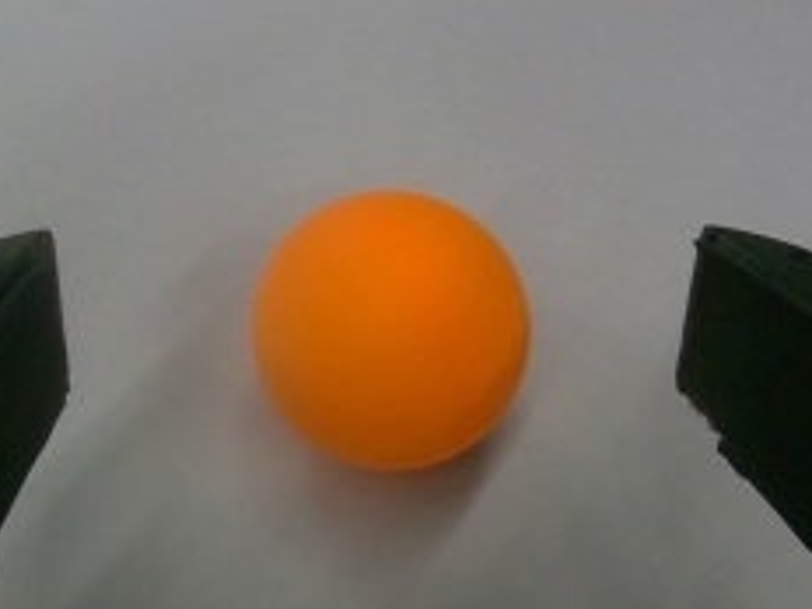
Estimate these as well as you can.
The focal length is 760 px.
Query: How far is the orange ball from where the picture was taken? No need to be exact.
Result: I'd say 97 millimeters.
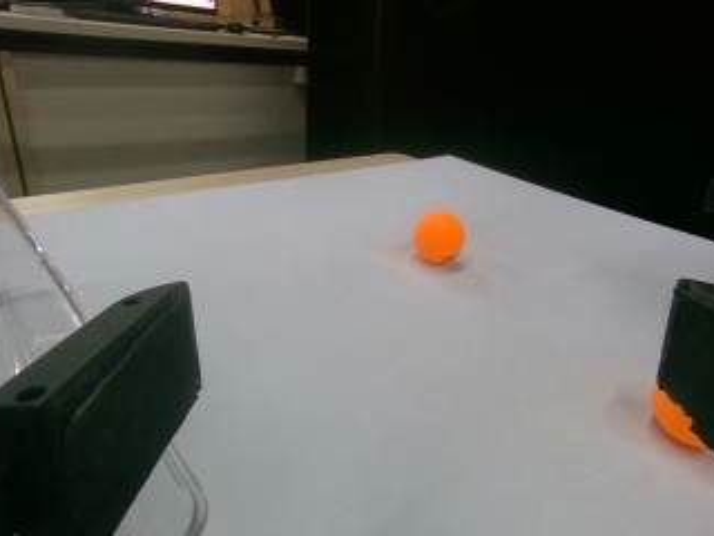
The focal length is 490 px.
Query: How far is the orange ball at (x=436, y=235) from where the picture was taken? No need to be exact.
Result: I'd say 365 millimeters.
